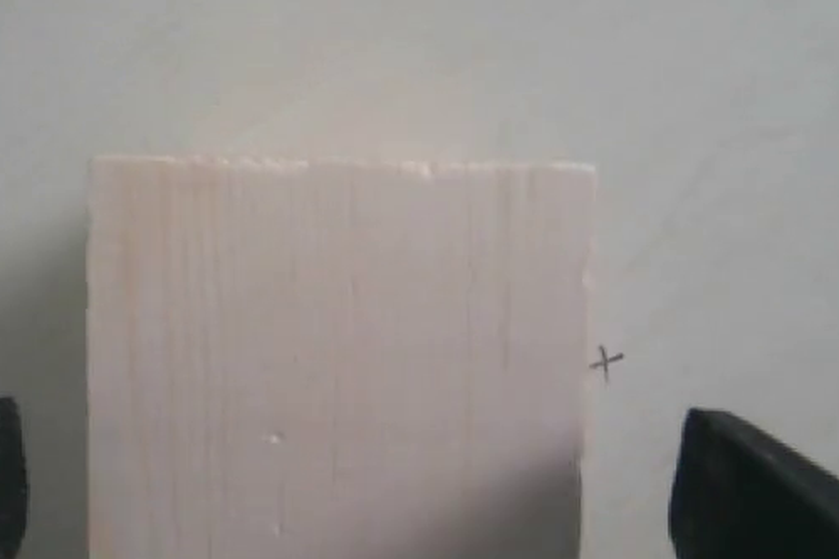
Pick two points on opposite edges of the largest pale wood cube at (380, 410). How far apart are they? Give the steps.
Real size: about 7.9 cm
Edges: (90, 405), (581, 414)
Apparent size = sqrt((581 - 90)^2 + (414 - 405)^2) = 491 px
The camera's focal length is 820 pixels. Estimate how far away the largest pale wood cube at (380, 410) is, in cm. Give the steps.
Depth = focal length * real size / apparent size = 820 * 7.9 / 491 = 13.2 cm
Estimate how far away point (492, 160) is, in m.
0.211
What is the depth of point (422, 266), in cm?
13.2
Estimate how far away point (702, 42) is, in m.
0.210
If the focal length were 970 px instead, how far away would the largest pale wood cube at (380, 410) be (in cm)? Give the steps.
Depth = focal length * real size / apparent size = 970 * 7.9 / 491 = 15.6 cm
